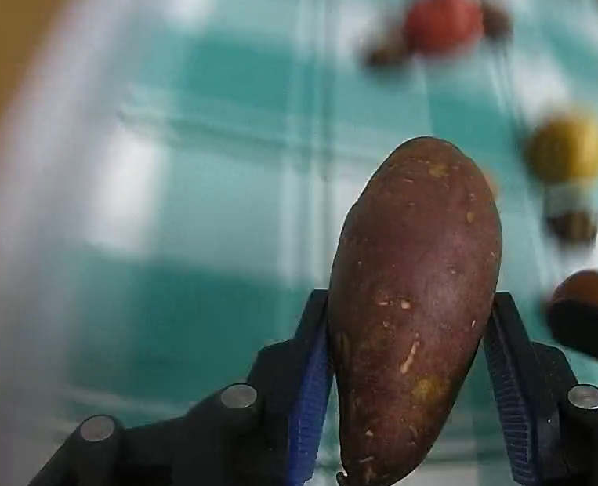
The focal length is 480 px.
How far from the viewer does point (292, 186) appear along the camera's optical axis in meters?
0.28

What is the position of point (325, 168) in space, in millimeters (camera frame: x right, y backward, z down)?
(16, -287, -44)

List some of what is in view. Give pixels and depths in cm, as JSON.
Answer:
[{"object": "long reddish-brown sweet potato", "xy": [414, 312], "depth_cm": 9.4}, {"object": "teal checked tablecloth", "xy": [226, 163], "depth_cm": 27.2}]

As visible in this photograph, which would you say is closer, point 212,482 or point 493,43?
point 212,482

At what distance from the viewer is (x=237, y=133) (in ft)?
0.93

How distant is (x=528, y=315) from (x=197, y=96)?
246 mm

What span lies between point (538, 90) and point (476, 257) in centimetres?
35.9

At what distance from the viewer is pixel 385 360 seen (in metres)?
0.09

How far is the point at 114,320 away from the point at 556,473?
20.1 centimetres

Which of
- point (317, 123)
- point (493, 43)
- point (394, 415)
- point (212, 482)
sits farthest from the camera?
point (493, 43)

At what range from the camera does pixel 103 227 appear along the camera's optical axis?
23.8 centimetres

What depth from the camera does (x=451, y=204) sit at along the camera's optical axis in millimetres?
108

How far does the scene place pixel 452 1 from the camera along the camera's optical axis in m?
0.31

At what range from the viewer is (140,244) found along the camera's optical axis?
0.787 ft

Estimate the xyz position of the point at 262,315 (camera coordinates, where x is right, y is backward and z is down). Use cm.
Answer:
(-1.9, -23.9, 3.6)

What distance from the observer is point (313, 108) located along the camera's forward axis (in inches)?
12.05

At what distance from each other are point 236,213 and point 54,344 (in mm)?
119

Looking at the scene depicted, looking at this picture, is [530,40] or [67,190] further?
[530,40]
